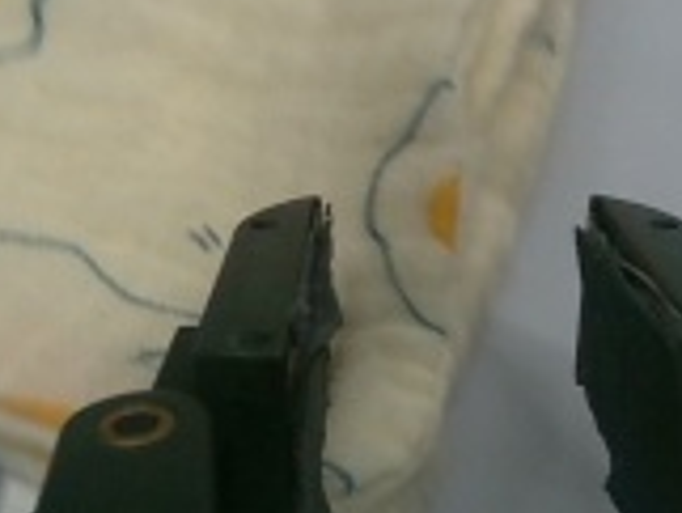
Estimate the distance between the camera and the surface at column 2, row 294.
130 millimetres
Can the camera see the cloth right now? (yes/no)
Yes
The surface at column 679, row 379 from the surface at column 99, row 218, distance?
93 millimetres
